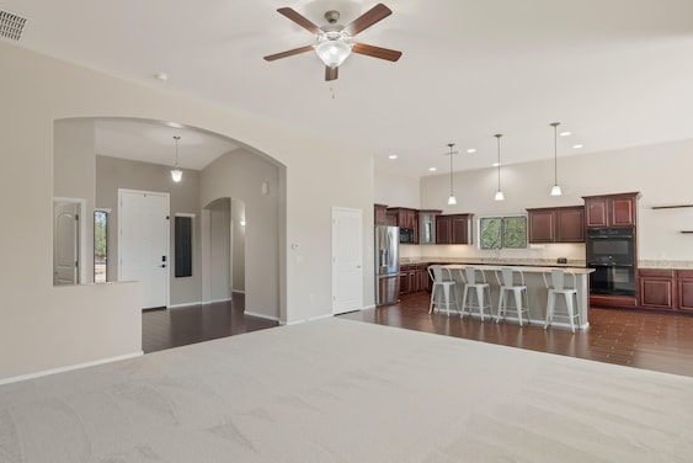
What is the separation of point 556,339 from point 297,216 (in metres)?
4.24

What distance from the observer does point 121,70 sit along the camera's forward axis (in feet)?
13.6

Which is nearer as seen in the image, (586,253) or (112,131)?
(112,131)

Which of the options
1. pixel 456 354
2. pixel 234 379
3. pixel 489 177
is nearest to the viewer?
pixel 234 379

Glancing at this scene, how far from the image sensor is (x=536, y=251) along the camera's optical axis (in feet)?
31.1

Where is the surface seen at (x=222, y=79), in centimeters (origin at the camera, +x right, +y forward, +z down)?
(-145, 445, -176)

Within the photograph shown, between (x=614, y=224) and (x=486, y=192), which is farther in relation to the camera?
(x=486, y=192)

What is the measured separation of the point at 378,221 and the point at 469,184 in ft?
10.5

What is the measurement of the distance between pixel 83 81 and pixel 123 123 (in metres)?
1.97

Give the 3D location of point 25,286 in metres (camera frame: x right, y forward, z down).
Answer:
(-3.16, 3.63, 0.54)

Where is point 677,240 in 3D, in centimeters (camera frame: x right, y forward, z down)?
(635, 769, 19)

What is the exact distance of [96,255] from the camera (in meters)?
7.11

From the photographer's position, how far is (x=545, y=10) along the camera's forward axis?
129 inches

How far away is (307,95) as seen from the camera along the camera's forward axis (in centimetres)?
498

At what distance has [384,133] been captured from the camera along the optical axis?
6.78 m

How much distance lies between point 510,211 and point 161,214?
8.19 m

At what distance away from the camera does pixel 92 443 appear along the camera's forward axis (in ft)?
7.99

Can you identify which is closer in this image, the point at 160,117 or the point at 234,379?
the point at 234,379

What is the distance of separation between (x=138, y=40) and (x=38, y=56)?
1.17 meters

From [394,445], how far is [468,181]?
900 cm

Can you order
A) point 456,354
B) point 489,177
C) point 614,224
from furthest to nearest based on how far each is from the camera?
point 489,177 → point 614,224 → point 456,354

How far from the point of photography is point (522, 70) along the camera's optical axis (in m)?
4.41

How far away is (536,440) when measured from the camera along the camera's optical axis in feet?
8.52
